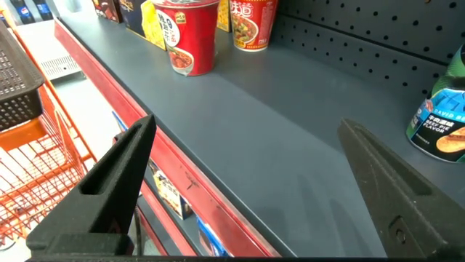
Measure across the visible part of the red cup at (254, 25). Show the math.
Actual size ≈ 6.9 cm
Edges: (232, 25), (272, 25)
Size in the image = 272 − 232 = 40 px
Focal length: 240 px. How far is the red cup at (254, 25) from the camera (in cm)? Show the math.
Distance = focal length × actual size ÷ size in the image = 240 × 6.9 ÷ 40 = 41.4 cm
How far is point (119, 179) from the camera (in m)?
0.081
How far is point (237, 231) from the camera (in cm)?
20.9
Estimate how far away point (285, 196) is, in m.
0.214
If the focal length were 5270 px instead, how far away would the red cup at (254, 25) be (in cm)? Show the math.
Distance = focal length × actual size ÷ size in the image = 5270 × 6.9 ÷ 40 = 909.1 cm
